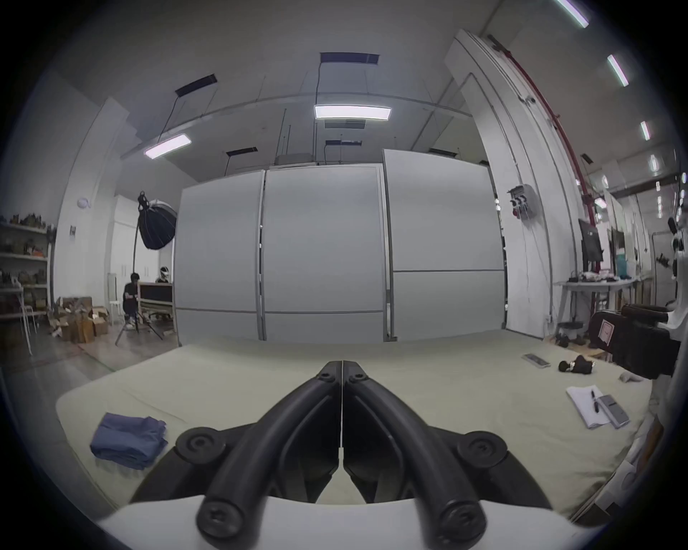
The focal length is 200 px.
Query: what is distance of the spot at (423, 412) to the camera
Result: about 45.8 centimetres
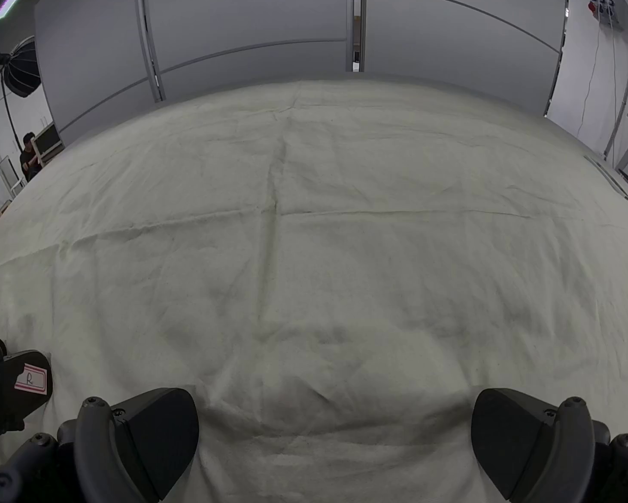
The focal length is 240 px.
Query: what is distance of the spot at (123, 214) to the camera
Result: about 15.8 centimetres
